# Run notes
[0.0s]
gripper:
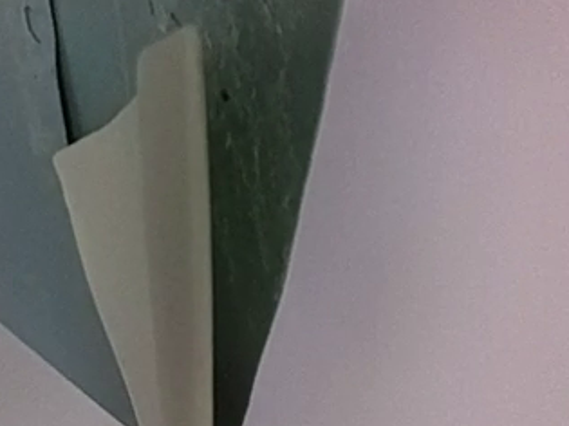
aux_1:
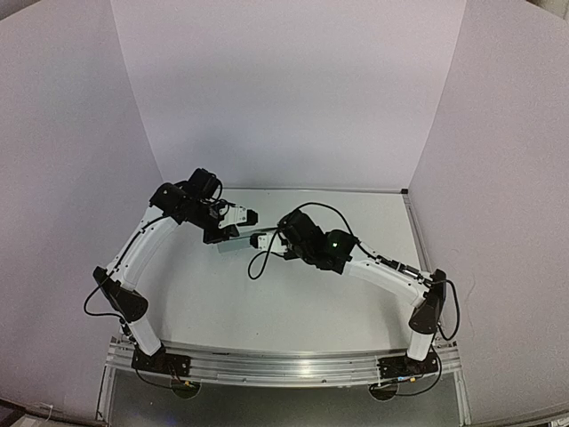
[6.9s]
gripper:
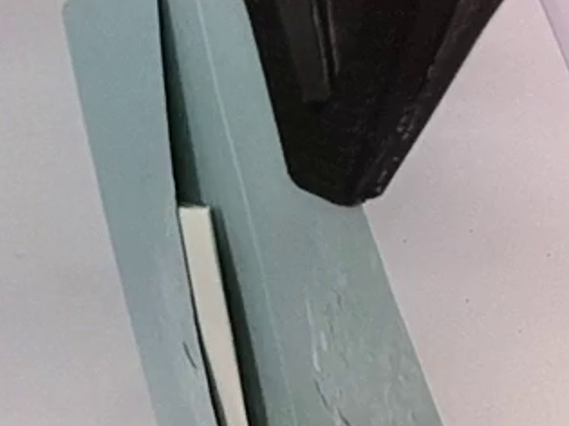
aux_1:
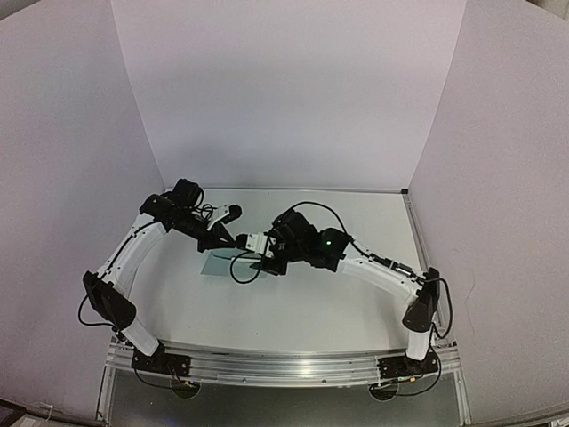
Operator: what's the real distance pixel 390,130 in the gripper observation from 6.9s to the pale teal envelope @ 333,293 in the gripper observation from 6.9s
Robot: Just about 4cm.
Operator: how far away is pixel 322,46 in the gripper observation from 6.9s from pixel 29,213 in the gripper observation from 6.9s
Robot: approx 30cm
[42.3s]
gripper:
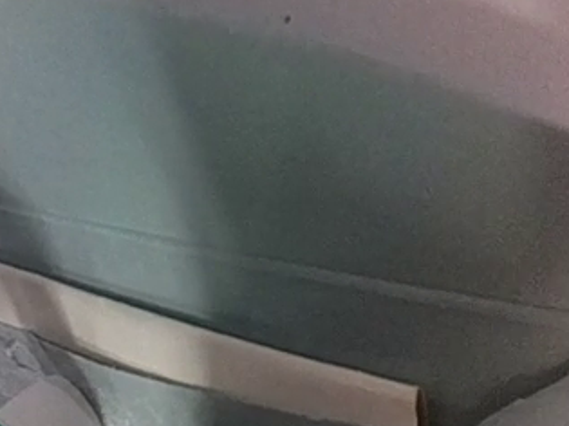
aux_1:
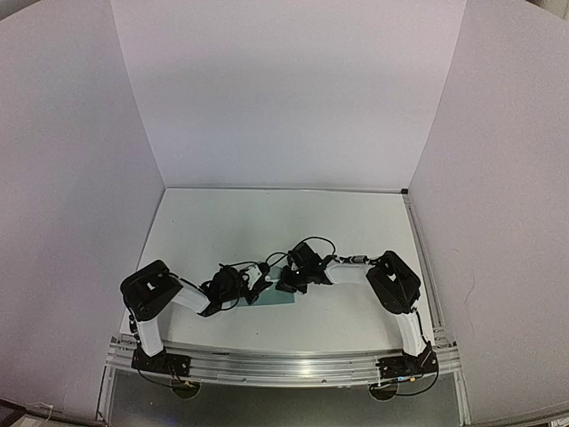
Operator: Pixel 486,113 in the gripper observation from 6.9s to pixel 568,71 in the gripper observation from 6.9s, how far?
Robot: 17cm
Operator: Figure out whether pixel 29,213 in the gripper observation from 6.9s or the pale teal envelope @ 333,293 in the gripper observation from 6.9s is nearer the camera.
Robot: Going with the pale teal envelope @ 333,293 in the gripper observation from 6.9s.
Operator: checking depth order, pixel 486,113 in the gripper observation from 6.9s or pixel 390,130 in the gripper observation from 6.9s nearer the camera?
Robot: Pixel 390,130 in the gripper observation from 6.9s is nearer the lens.
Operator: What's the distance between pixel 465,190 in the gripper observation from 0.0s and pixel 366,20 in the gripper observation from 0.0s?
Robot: Roughly 18cm.
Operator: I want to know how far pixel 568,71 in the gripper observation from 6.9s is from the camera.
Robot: Around 63cm.
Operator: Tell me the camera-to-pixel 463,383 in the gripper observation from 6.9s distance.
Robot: Approximately 44cm.
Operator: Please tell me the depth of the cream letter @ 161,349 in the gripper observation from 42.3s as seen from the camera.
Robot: Somewhere near 9cm.
